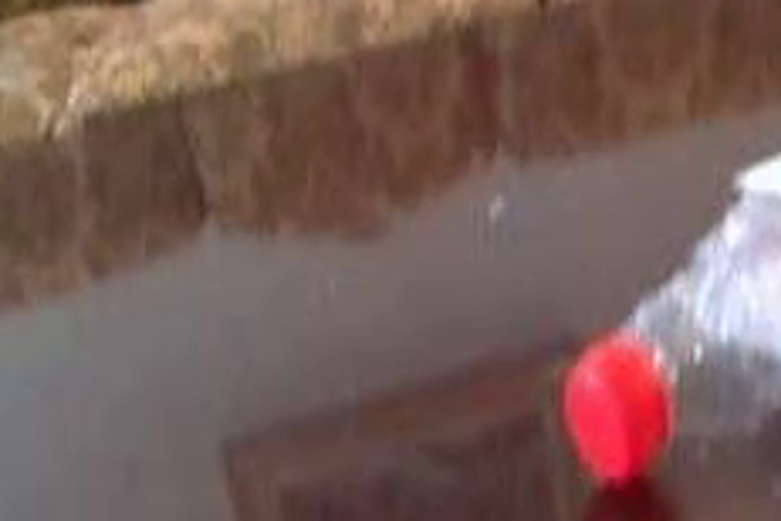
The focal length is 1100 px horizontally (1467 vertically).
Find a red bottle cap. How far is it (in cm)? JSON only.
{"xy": [617, 404], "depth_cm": 33.7}
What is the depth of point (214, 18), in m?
1.259
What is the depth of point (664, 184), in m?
0.537
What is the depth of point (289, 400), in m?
0.428
